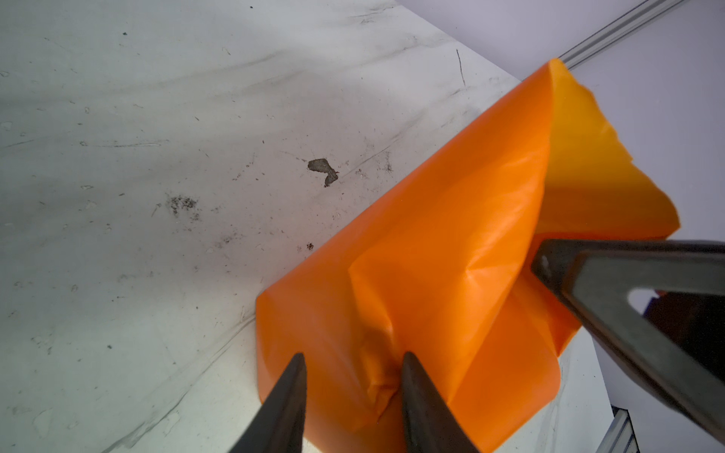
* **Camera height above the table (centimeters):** 21.0
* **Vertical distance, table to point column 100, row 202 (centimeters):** 0.0
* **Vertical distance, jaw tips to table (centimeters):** 12.2
